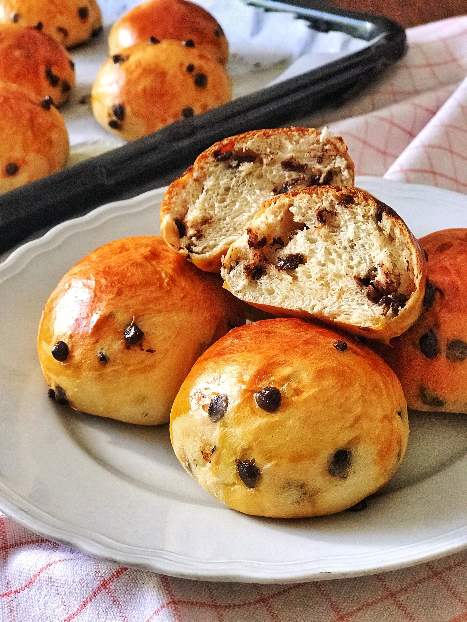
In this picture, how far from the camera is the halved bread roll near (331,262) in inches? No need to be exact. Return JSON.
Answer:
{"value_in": 15}
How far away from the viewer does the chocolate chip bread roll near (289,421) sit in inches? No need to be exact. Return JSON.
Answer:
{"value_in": 13}
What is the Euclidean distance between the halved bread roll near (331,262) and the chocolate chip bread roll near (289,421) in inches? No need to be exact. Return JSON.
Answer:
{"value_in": 3}
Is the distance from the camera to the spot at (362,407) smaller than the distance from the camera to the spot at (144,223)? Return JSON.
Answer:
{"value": true}
